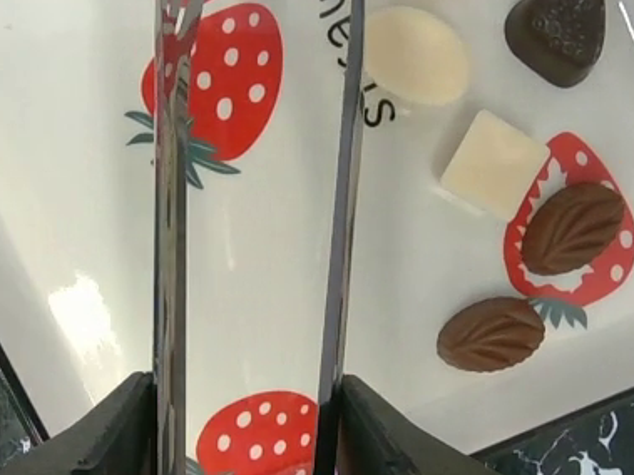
Looking at this photo, what's the depth of the white strawberry-print tray at (44, 199)?
A. 346 millimetres
B. 233 millimetres
B. 233 millimetres
What distance is the white round at (415, 56) from the camera at?
A. 232 millimetres
B. 116 millimetres
C. 462 millimetres
D. 921 millimetres
A. 232 millimetres
Is the white square at (492, 164) more distant from the camera than 500 millimetres?
A. No
B. Yes
A. No
Estimate depth: the dark heart at (554, 27).
A. 224 millimetres
B. 104 millimetres
A. 224 millimetres
Distance from camera to the spot at pixel (35, 149): does it exceed 300 millimetres?
A. Yes
B. No
B. No
I need the actual distance from the spot at pixel (97, 280) to the white round at (415, 56), not the on-screen one.
A. 45 millimetres
B. 26 millimetres
C. 137 millimetres
D. 79 millimetres
C. 137 millimetres
Give me the depth of the spot at pixel (97, 280).
A. 1069 millimetres
B. 501 millimetres
C. 110 millimetres
D. 235 millimetres
D. 235 millimetres
is the spot at pixel (593, 174) closer than 300 millimetres to the camera
A. No
B. Yes
B. Yes
